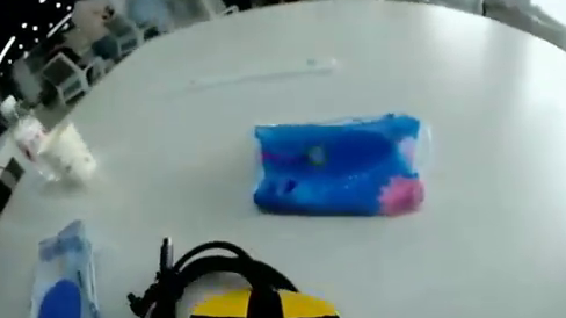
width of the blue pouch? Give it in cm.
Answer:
about 6.8 centimeters
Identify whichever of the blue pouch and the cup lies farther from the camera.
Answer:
the cup
